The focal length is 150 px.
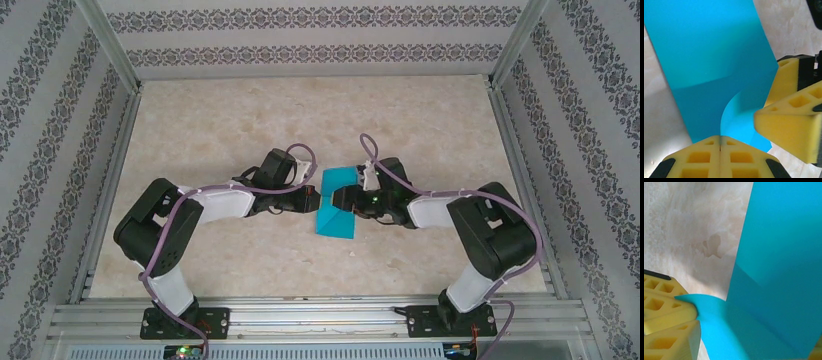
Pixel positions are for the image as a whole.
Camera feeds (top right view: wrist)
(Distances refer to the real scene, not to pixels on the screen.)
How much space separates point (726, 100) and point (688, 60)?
0.151 ft

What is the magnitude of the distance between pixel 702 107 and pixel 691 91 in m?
0.016

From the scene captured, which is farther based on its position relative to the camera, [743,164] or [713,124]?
[713,124]

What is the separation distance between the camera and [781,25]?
23.2 centimetres

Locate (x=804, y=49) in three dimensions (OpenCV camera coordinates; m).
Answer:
(0.131, -0.072, 0.281)

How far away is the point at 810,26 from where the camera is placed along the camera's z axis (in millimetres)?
308

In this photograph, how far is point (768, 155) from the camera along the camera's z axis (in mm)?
69

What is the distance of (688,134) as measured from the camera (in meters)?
0.120

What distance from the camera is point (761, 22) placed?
19.9cm

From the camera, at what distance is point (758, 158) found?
0.217 feet

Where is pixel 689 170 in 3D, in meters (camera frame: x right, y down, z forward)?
(-0.018, 0.033, 0.058)

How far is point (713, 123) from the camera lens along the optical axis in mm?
123

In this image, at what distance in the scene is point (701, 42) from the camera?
0.122m

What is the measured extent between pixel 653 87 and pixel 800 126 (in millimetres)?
100

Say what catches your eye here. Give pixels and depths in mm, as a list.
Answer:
- paper [703, 55]: 122 mm

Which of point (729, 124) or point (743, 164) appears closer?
point (743, 164)

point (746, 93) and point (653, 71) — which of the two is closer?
point (653, 71)

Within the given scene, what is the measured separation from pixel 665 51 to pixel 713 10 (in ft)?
0.186
